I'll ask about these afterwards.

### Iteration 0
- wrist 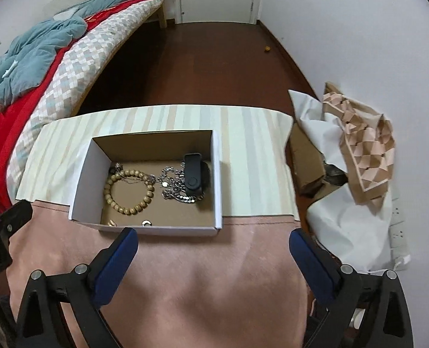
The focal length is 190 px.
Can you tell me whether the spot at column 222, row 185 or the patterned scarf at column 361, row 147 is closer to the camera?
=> the spot at column 222, row 185

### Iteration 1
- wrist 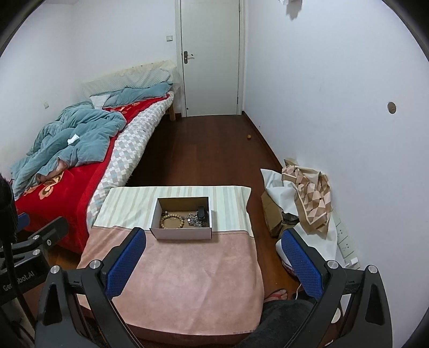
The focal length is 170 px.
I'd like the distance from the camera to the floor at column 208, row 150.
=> ~1685 mm
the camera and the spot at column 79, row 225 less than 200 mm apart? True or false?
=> false
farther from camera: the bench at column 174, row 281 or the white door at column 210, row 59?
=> the white door
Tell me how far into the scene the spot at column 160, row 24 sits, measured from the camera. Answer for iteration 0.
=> ~1479 mm
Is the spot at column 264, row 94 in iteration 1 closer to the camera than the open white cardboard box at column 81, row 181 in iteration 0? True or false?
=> false
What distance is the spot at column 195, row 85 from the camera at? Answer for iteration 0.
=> ~1021 mm
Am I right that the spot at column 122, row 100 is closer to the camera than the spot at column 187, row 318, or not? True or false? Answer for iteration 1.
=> false
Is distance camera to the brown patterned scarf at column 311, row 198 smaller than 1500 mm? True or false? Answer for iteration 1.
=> true
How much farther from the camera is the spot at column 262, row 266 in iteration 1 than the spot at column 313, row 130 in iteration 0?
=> 208 mm
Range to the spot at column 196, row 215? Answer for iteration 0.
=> ~247 mm
